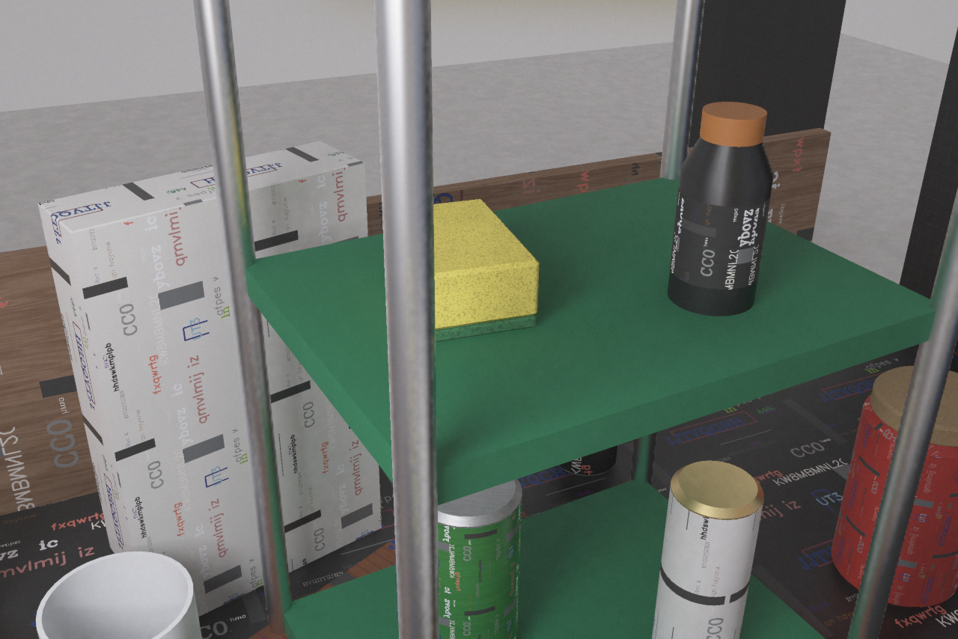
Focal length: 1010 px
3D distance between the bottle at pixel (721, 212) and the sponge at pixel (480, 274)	11.9 cm
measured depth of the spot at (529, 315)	49.0 cm
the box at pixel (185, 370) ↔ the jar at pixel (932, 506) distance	48.6 cm
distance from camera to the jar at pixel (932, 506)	65.8 cm
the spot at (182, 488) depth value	64.3 cm
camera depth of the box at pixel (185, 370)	61.1 cm
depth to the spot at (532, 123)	440.1 cm
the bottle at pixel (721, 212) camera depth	48.0 cm
